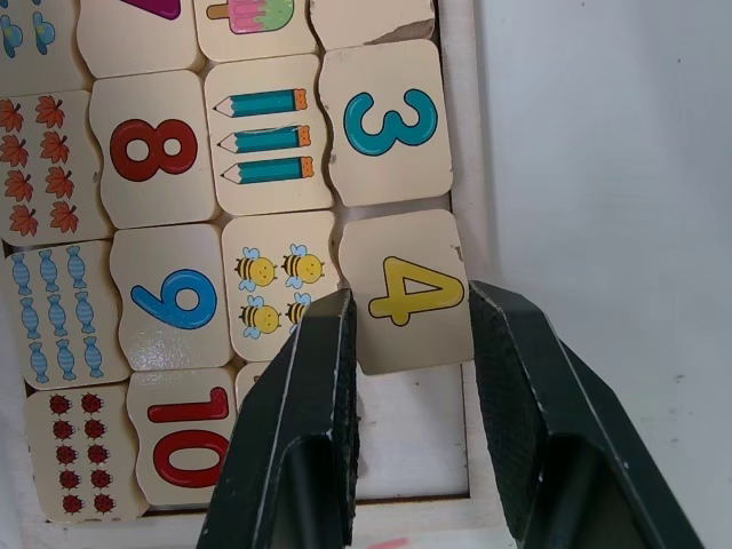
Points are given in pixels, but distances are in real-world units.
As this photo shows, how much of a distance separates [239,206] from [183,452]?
0.212 ft

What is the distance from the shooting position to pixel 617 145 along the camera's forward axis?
106mm

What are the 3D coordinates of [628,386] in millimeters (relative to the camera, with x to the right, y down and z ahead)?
(67, 29, 113)

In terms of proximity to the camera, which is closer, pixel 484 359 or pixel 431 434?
pixel 484 359

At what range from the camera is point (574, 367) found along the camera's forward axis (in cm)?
6.8

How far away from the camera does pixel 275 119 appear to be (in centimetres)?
10.4

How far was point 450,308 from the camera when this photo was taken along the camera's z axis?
98 mm

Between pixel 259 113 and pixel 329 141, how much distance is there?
18mm

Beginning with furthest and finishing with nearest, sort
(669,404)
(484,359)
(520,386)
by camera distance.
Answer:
(669,404) > (484,359) > (520,386)

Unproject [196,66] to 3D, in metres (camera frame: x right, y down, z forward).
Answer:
(-0.040, -0.048, 0.104)

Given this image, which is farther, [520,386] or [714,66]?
[714,66]

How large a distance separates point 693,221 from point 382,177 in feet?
0.25

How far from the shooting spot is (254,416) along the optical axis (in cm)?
6.4

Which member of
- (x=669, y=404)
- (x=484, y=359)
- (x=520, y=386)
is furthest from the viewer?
(x=669, y=404)

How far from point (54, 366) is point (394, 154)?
10.1cm

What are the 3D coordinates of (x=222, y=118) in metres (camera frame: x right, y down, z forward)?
(-0.033, -0.036, 0.104)

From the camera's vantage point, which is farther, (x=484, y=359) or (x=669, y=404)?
(x=669, y=404)

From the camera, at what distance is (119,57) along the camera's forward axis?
0.339 ft

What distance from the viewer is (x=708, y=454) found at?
114mm

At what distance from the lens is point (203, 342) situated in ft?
0.36

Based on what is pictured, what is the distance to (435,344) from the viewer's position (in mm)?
98

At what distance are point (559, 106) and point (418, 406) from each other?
81 mm

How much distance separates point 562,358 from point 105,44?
11.8 cm
